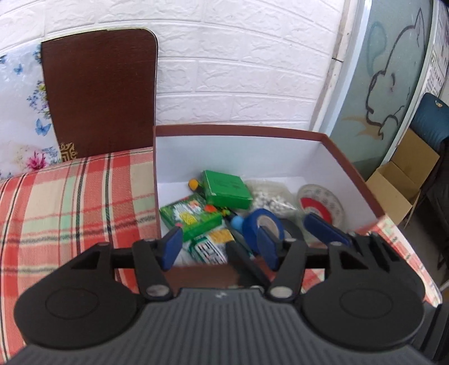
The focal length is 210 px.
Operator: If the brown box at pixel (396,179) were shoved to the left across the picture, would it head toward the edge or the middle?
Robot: the middle
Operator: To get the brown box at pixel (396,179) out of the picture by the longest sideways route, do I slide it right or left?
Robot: left
